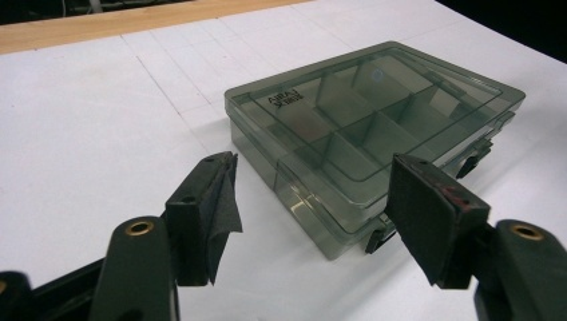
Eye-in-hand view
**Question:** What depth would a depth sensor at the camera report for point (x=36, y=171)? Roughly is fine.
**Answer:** 0.20 m from the camera.

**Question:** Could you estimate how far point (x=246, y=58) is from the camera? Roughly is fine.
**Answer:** Estimated at 0.33 m.

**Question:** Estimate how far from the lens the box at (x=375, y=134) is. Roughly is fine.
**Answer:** The depth is 0.24 m.

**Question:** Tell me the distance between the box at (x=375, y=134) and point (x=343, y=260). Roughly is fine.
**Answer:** Estimated: 0.11 m.

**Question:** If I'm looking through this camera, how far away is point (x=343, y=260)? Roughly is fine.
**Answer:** About 0.19 m.

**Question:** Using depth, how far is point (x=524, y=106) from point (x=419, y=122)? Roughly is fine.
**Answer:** The distance is about 0.19 m.

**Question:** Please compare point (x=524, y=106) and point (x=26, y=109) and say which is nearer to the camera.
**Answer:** Should be point (x=26, y=109).

